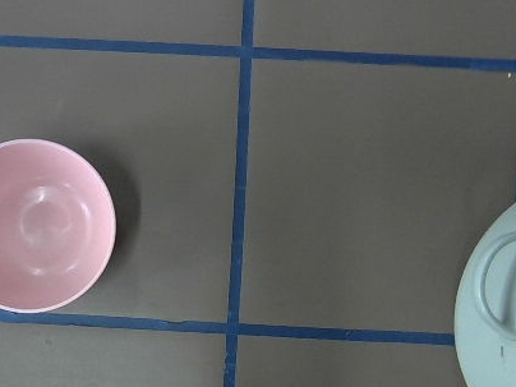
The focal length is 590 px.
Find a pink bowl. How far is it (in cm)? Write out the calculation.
Pixel: (28, 219)
Edge pixels: (29, 139), (29, 312)
Size in the image = 312 - 139 = 173 px
True size ≈ 13.5 cm
Depth = focal length · true size / size in the image = 590 · 13.5 / 173 = 46.0 cm
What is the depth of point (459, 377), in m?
0.508
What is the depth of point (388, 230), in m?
0.509
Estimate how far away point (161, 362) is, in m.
0.513
